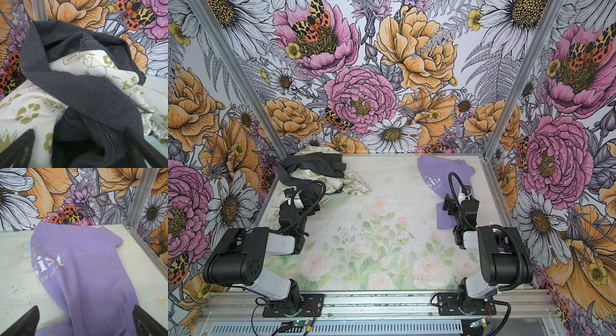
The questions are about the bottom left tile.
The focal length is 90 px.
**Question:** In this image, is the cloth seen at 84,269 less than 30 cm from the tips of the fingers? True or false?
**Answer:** True

